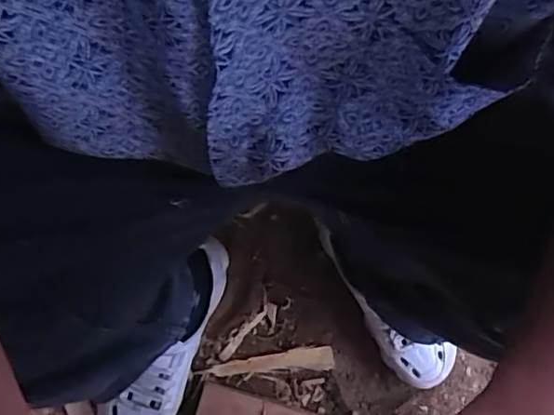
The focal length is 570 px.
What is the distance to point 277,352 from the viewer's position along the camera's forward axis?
2.522 feet

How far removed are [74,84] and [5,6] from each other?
0.075 meters

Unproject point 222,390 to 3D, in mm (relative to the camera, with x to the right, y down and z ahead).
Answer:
(-66, 223, 699)

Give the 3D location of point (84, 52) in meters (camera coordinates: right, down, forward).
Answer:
(-0.104, -0.084, 0.311)

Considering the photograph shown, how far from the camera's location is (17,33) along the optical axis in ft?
0.877

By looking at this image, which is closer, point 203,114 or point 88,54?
point 88,54

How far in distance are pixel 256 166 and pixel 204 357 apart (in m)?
0.442

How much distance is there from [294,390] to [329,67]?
52.8cm

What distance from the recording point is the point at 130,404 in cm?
68.4

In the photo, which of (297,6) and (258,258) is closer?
(297,6)

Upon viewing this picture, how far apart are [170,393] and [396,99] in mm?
483

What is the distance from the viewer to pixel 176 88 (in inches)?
12.80

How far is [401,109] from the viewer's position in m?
0.356

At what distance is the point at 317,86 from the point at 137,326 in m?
0.320

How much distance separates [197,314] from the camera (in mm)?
686

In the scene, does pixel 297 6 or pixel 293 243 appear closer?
pixel 297 6

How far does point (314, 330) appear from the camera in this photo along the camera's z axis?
0.782 metres

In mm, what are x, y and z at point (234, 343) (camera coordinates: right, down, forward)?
(-57, 181, 760)

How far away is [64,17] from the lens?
0.937 feet

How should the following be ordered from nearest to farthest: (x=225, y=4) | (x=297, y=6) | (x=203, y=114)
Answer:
1. (x=225, y=4)
2. (x=297, y=6)
3. (x=203, y=114)

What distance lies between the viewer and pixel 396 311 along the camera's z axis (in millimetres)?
627

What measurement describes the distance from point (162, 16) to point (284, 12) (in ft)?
0.214

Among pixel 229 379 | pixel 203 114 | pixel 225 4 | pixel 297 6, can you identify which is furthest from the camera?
pixel 229 379
